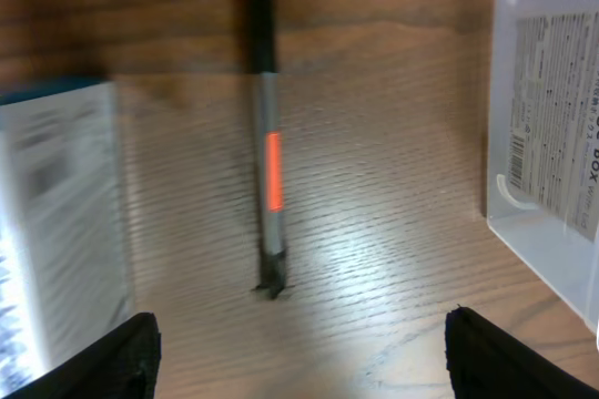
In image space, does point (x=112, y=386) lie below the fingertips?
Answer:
Yes.
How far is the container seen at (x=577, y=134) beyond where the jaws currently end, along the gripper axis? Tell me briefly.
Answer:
0.057 metres in the pointing direction.
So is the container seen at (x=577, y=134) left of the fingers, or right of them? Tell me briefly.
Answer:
It's right for the container seen at (x=577, y=134).
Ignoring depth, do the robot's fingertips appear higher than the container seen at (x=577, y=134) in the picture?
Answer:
No.
